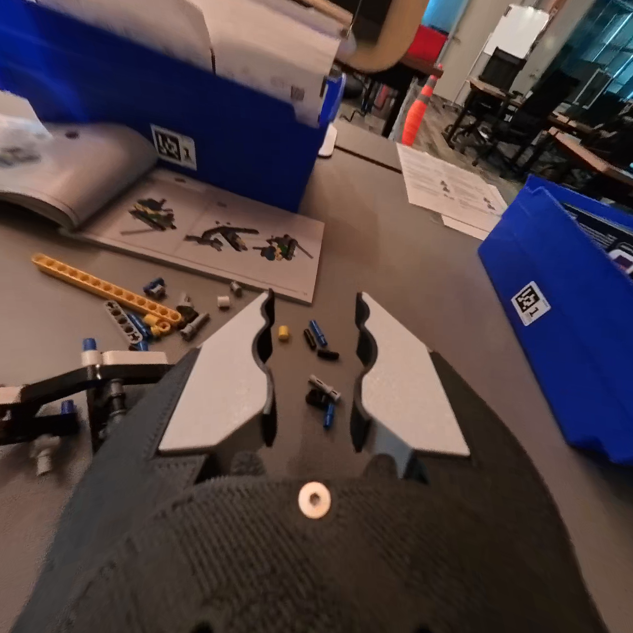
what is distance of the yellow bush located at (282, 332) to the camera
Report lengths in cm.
Roughly 19.6 cm.
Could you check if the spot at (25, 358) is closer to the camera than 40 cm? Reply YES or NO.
YES.
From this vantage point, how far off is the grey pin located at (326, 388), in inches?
Roughly 7.1 in.
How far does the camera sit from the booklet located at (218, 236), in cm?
Roughly 24.3 cm.
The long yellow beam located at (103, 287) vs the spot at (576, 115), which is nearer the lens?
The long yellow beam located at (103, 287).
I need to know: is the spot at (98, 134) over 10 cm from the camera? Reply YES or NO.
YES.
